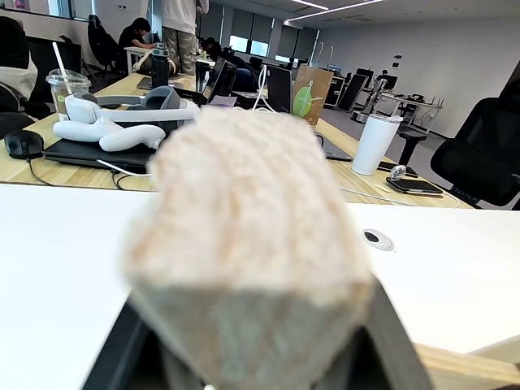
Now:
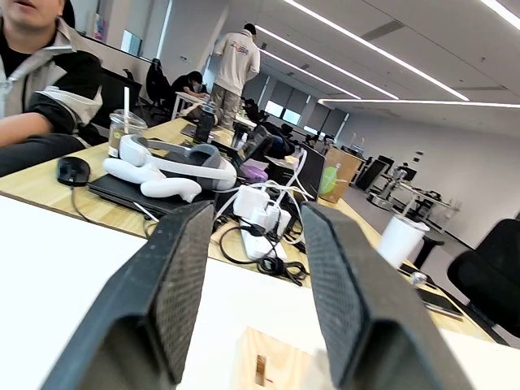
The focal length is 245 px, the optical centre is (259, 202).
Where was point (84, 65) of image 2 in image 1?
[4, 32]
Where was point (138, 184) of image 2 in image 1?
[96, 142]
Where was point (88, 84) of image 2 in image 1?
[15, 52]
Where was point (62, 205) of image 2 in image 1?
[21, 178]
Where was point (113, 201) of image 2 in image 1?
[74, 163]
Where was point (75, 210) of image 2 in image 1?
[37, 179]
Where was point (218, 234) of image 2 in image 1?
hidden
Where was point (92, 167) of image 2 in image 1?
[45, 137]
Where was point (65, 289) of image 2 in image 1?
[46, 245]
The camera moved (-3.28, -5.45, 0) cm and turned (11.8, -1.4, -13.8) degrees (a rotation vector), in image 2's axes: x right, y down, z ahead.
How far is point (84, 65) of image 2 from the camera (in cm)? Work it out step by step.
Match in image 1: (4, 32)
Lens distortion: too large to triangulate
Estimated depth ≈ 79.5 cm
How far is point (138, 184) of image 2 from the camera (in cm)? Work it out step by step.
Match in image 1: (96, 142)
Lens distortion: small
Without the rotation = (96, 142) rotated by (-11.8, 1.4, 13.8) degrees = (123, 160)
Shift in y = 160 - 184 = -24 px
Pixels from centre = 160 - 202 = -42 px
Depth = (focal length * move down - pixels from centre * move ahead) / shift = (245 * (-5.45) - (-42) * 0) / (-24) = (-1335.25 - 0) / (-24) = -1335.25 / (-24) = 55.6 cm
